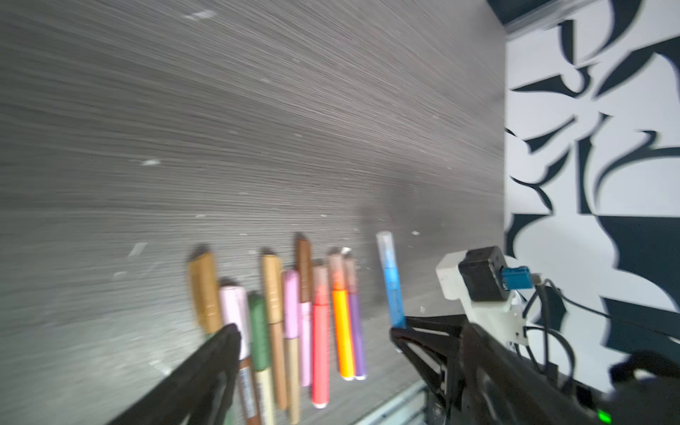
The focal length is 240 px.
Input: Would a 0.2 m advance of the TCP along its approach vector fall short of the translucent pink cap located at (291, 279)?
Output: No.
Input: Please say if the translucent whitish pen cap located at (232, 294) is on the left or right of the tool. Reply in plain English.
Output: To grasp the translucent whitish pen cap located at (232, 294), the jaws have to slide left.
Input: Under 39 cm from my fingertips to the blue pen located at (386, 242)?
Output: Yes.
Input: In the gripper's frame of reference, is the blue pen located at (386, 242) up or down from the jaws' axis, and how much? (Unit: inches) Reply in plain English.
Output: The gripper's vertical error to the blue pen located at (386, 242), expressed in its own frame, is 2.8 in down.
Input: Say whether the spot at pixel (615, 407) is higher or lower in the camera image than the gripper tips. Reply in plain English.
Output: The spot at pixel (615, 407) is lower in the camera image.
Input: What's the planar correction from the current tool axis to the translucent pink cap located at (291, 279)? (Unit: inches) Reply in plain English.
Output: The in-plane displacement from the gripper axis to the translucent pink cap located at (291, 279) amounts to 2.0 in left and 2.9 in down.
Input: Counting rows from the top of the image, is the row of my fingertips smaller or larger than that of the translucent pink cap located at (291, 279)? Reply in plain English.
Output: The row number is larger for the fingertips.
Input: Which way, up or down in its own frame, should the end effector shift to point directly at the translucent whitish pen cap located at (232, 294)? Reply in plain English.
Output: For pointing at the translucent whitish pen cap located at (232, 294), the required vertical shift in the end effector's frame is down.
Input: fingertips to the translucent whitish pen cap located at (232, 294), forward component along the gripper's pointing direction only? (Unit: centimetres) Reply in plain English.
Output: The forward offset of the translucent whitish pen cap located at (232, 294) from the gripper's fingertips along the gripper's axis is 8.1 cm.
